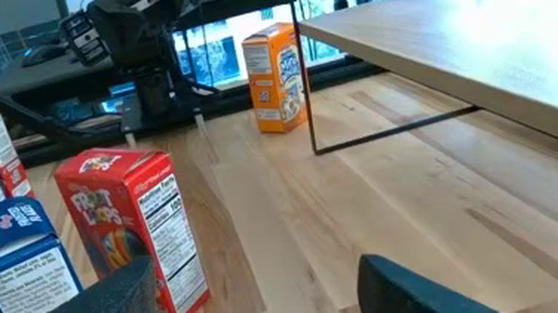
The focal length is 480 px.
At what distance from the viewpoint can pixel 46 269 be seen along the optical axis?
22.2 centimetres

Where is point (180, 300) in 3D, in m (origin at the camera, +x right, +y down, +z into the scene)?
(-0.069, 0.100, 0.322)

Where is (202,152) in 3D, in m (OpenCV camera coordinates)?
(-0.102, -0.005, 0.629)

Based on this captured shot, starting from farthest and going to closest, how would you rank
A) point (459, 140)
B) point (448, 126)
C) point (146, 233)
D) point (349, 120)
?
point (349, 120) → point (448, 126) → point (459, 140) → point (146, 233)

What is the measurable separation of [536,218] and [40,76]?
1.010 meters

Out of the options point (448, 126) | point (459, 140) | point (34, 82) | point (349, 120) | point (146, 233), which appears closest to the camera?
point (146, 233)

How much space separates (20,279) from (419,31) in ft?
0.992

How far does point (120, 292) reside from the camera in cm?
8.1

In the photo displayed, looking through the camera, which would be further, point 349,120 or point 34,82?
point 34,82

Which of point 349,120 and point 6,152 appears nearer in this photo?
point 6,152

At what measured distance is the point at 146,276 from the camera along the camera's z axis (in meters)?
0.091

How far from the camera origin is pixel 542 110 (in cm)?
21.0

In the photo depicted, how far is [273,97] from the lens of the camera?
0.615 meters

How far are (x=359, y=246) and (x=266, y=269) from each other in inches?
2.98

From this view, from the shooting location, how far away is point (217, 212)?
47.4 cm

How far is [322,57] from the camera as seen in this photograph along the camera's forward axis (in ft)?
3.057

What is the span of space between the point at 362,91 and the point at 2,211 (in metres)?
0.573

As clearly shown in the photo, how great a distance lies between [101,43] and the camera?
527mm

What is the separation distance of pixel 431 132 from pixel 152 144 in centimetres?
37.3

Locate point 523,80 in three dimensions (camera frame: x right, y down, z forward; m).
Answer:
(0.108, -0.033, 0.234)

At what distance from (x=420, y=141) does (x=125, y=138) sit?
0.428 m

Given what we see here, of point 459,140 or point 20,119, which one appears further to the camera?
point 20,119

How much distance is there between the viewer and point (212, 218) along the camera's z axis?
463 millimetres
